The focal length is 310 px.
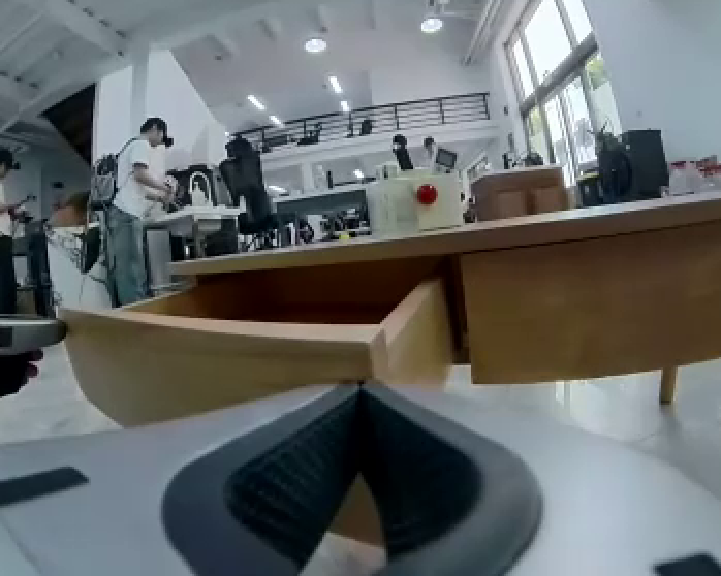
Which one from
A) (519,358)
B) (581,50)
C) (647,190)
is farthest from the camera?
(581,50)

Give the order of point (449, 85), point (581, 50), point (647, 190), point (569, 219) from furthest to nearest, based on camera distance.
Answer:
point (449, 85)
point (581, 50)
point (647, 190)
point (569, 219)

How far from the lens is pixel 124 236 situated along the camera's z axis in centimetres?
204.2

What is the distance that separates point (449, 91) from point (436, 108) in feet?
1.48

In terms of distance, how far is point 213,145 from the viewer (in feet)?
11.77

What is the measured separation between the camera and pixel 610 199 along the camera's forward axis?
286.0 centimetres

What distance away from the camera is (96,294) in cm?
208.5

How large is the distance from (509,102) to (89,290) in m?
7.50

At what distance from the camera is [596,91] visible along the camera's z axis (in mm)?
3636

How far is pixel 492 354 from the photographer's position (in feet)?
0.85

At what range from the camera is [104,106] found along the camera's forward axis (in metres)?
2.56

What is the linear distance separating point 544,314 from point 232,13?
10.876 feet

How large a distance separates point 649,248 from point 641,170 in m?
3.54

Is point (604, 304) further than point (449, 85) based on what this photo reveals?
No

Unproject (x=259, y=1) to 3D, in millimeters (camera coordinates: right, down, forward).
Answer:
(-930, -2504, 1965)

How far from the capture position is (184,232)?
215.1 cm

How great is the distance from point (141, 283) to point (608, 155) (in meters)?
4.69

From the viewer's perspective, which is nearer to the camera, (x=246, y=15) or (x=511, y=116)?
(x=246, y=15)

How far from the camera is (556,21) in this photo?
3.76 metres

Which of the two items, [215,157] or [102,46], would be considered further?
[215,157]

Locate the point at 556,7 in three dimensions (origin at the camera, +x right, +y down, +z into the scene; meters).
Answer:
(3.476, -4.650, 3.452)

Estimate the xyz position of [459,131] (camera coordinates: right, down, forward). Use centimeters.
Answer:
(215.7, -329.7, 591.3)

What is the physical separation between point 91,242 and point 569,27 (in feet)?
23.30
